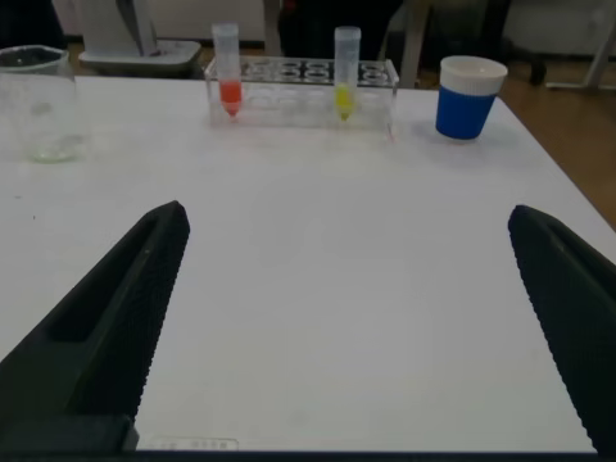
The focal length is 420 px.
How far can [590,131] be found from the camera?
89.42 inches

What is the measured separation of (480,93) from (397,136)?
0.377 ft

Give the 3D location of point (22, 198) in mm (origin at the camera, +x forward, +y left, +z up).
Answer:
(428, 290, 33)

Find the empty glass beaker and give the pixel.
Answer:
[36, 103]

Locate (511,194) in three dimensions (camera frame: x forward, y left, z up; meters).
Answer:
(0.453, -0.225, 0.040)

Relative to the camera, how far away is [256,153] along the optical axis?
0.510 meters

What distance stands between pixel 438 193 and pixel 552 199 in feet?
0.412

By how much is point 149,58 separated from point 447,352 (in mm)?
2279

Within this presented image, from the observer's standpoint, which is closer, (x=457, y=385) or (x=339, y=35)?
(x=457, y=385)

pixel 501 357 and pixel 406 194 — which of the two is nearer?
pixel 501 357

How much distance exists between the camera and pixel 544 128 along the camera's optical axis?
2270mm

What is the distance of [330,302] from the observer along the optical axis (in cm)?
32.8

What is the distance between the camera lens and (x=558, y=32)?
3.144 meters

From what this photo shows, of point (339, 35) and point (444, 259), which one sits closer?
point (444, 259)

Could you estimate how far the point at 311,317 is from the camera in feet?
1.032

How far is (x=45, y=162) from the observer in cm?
47.7

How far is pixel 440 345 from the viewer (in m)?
0.297

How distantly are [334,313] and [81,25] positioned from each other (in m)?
2.259
